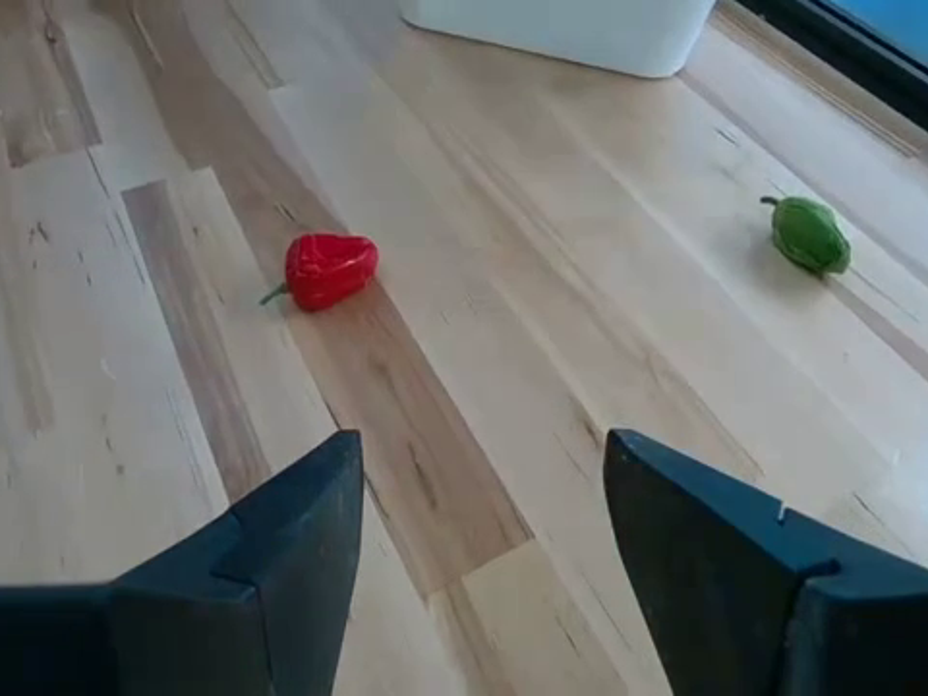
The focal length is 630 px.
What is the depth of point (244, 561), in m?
0.06
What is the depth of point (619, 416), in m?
0.24
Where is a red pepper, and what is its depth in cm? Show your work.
Position in the image: (329, 269)
Edge pixels: (318, 309), (323, 234)
Span in pixels = sqrt((323 - 318)**2 + (309 - 234)**2) = 75 px
True span ~ 3.1 cm
Distance = focal length * true span / span in pixels = 630 * 3.1 / 75 = 26.0 cm
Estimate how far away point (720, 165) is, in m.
0.32
